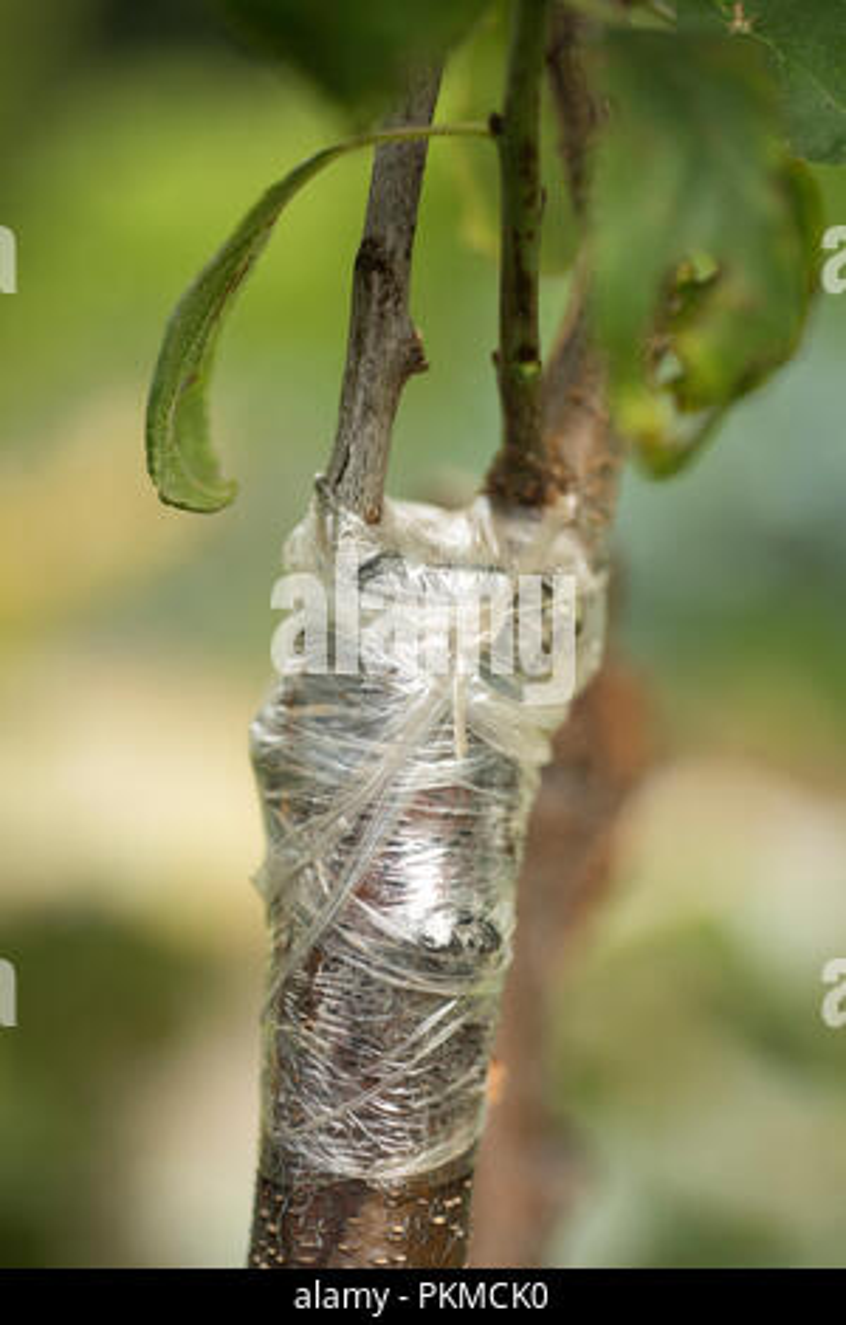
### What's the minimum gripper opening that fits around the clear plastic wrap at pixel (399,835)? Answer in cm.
3.8 cm

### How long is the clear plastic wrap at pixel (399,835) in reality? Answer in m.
0.100 m

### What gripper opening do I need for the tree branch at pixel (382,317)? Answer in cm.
0.8 cm

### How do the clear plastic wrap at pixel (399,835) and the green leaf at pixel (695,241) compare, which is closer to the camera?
The green leaf

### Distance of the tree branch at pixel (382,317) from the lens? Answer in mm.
323 mm

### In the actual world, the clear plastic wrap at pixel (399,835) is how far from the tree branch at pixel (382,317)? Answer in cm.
7.7 cm

